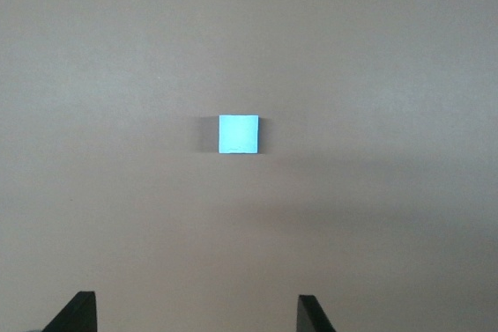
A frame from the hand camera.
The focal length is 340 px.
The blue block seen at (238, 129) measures 6.0 centimetres across.
